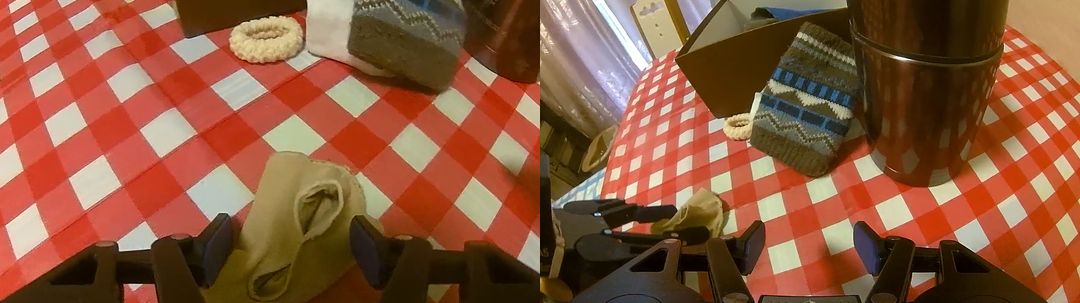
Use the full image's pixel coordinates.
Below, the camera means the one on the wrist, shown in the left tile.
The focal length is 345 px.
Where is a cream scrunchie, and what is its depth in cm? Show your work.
Position in the image: (265, 37)
Opposite edges: (228, 44), (304, 36)
Size in pixels = √((304 − 228)² + (44 − 36)²) = 76 px
Actual size ≈ 5.4 cm
Depth = focal length × actual size ÷ size in pixels = 345 × 5.4 ÷ 76 = 24.5 cm
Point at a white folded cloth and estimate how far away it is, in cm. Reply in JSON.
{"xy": [329, 13], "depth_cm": 22.5}
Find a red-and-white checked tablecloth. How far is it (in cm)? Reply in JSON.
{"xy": [71, 86], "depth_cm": 21.3}
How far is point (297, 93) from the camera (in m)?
0.223
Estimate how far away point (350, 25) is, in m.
0.207
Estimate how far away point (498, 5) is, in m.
0.213
